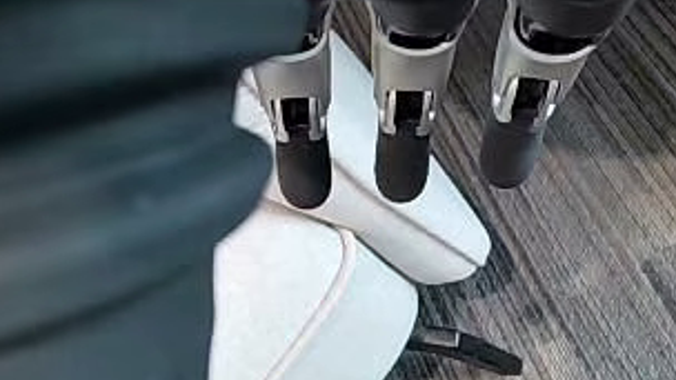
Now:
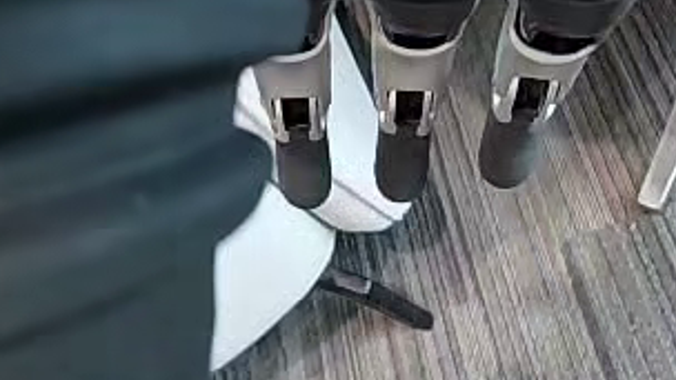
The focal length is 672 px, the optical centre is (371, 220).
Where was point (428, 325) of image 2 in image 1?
[517, 369]
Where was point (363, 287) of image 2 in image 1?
[453, 341]
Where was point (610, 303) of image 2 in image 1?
out of view
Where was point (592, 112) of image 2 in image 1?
[641, 127]
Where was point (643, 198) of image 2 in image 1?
out of view
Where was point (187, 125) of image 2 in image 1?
on the gripper
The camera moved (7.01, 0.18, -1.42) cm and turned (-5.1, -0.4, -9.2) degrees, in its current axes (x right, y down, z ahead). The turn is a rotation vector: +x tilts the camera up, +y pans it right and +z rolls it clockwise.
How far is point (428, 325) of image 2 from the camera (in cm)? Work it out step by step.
Match in image 1: (517, 369)
Lens distortion: small
Without the rotation = (517, 369) rotated by (5.1, 0.4, 9.2) degrees = (499, 329)
Shift in x = 499 - 428 = 71 px
Pixels from centre = 499 - 371 = 128 px
Depth = (focal length * move right - pixels from centre * move ahead) / shift = (672 * 7.01 - 128 * (-1.42)) / 71 = (4710.72 - (-181.76)) / 71 = 4892.48 / 71 = 68.9 cm
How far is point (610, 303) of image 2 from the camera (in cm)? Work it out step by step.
Match in image 1: out of view, so can't triangulate
Depth by eye: about 60.6 cm
